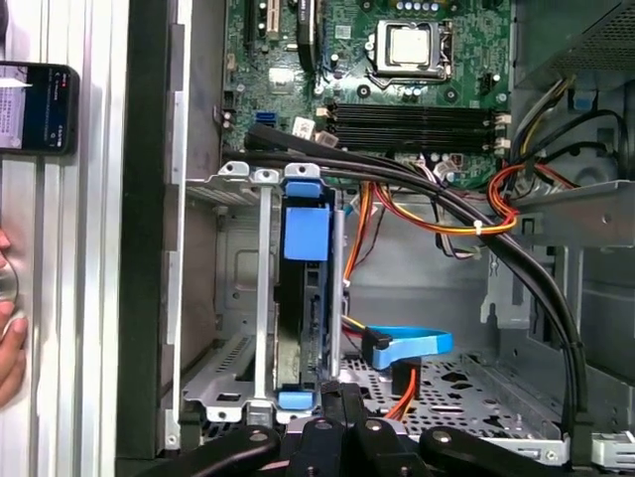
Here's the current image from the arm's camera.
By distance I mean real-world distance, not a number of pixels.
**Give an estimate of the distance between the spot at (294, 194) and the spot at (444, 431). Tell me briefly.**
123 millimetres

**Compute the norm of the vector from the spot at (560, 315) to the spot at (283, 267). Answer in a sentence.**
My estimate is 160 millimetres.

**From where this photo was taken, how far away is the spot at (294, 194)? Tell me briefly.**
192 millimetres or so.

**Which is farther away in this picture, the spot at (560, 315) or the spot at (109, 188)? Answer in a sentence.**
The spot at (109, 188) is the farther one.

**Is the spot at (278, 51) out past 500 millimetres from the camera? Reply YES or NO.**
NO

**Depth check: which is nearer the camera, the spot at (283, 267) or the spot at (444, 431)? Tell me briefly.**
Should be the spot at (444, 431).

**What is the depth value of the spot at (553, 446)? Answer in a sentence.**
The spot at (553, 446) sits about 184 millimetres away.

